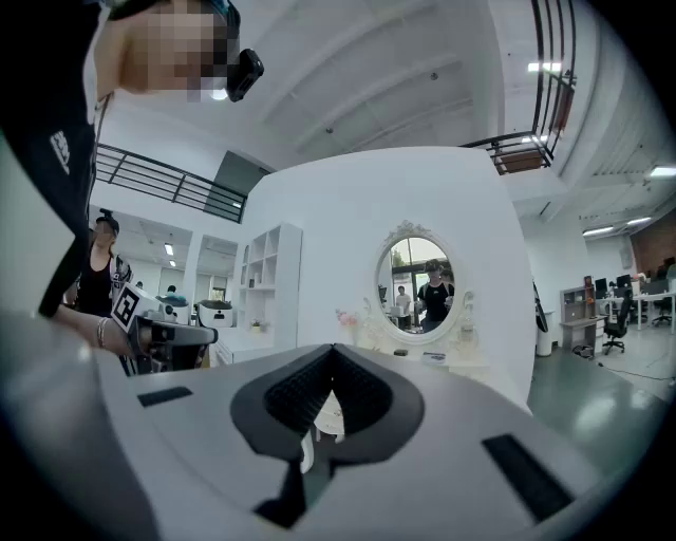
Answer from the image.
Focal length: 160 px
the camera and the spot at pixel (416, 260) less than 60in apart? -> Yes
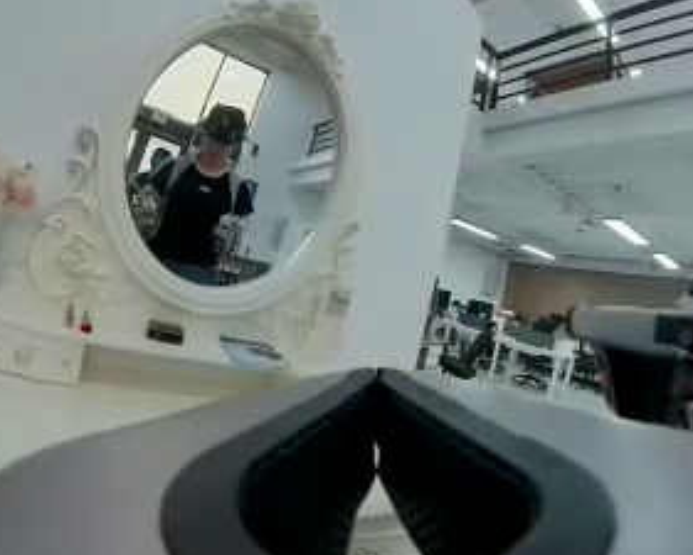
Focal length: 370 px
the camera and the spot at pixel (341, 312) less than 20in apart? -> No
